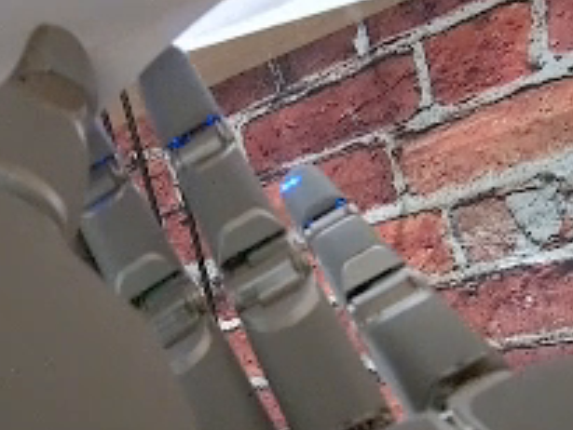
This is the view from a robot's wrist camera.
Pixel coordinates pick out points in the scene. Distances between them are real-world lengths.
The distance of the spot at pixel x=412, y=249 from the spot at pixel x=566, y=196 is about 13 centimetres.
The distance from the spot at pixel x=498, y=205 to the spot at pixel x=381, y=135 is 12 centimetres.
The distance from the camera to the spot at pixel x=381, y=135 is 64 centimetres.
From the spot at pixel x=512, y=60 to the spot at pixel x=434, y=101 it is 7 centimetres.
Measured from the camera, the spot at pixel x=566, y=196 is 58 centimetres away.
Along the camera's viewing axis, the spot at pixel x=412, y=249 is 64 centimetres out.
